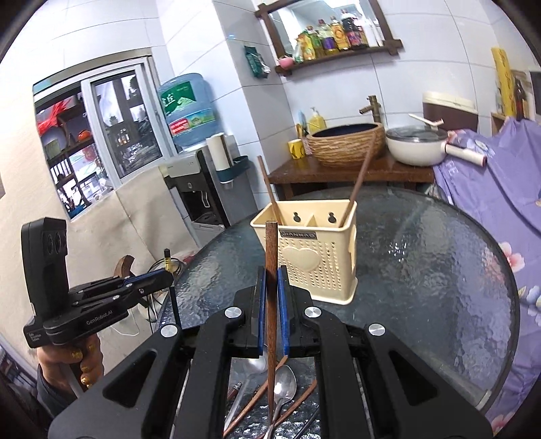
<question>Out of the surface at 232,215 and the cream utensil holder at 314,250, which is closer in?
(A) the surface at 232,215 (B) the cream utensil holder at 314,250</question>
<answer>B</answer>
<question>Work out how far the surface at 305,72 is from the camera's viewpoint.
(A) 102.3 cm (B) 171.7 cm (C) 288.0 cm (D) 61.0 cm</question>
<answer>A</answer>
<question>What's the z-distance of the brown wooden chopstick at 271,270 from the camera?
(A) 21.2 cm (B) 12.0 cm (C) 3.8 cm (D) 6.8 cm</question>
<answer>B</answer>
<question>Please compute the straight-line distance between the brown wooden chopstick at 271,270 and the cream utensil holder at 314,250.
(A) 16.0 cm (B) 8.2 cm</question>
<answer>A</answer>
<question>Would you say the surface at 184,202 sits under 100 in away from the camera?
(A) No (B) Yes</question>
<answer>B</answer>
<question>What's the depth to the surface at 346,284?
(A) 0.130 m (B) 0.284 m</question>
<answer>B</answer>
